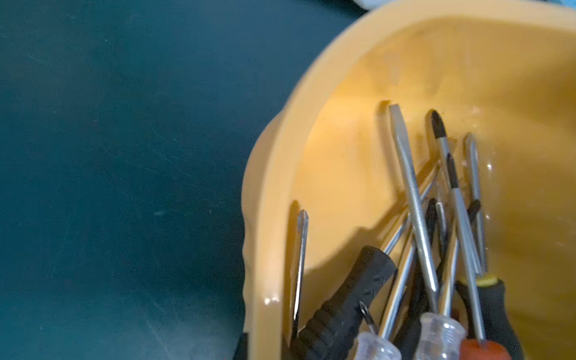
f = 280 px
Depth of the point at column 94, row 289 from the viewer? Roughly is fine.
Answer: 14 cm
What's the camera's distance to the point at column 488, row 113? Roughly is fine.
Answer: 14 cm
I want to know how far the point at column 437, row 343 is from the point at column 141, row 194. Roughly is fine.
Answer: 15 cm
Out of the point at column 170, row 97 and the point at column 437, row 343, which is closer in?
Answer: The point at column 437, row 343
